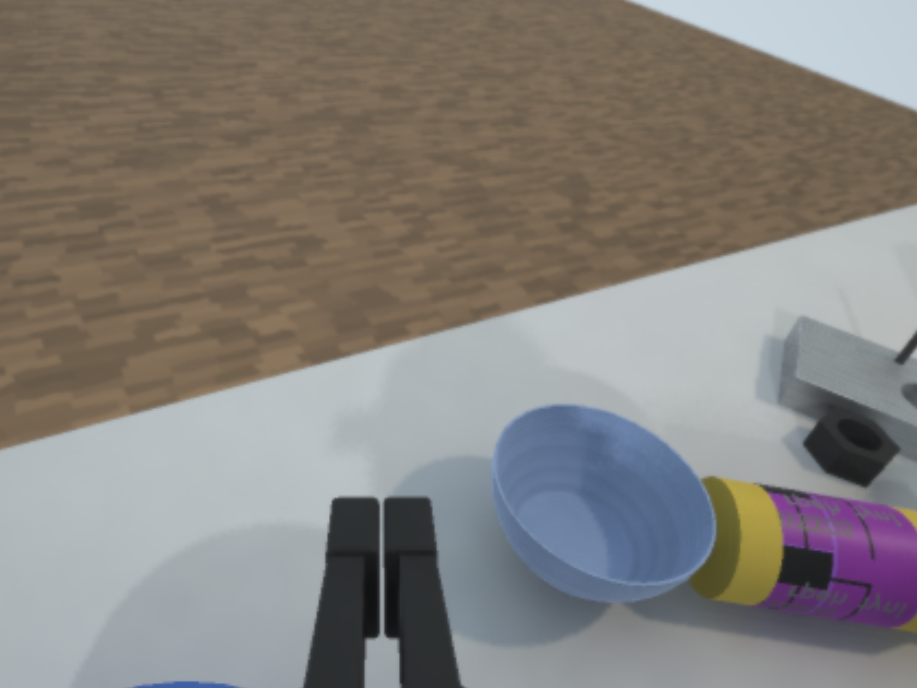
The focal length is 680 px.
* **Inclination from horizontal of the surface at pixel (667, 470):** 76°
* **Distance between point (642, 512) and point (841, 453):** 120 mm
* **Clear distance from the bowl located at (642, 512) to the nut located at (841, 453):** 111 mm
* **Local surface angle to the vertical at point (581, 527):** 90°
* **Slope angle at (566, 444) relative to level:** 64°
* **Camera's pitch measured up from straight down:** 53°
